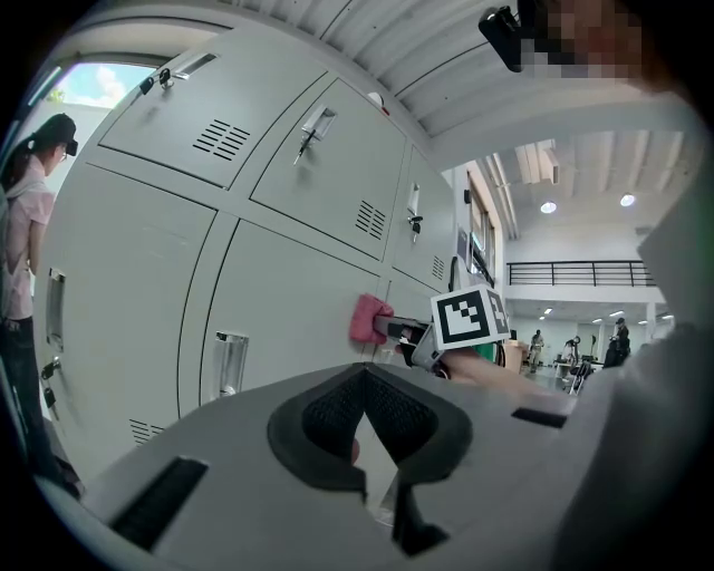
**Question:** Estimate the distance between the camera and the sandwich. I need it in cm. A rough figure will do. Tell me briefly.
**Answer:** I can't see the sandwich here.

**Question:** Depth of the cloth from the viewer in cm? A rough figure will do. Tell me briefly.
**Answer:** The camera is 29 cm from the cloth.

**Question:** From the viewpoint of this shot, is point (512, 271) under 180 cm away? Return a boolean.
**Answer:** false

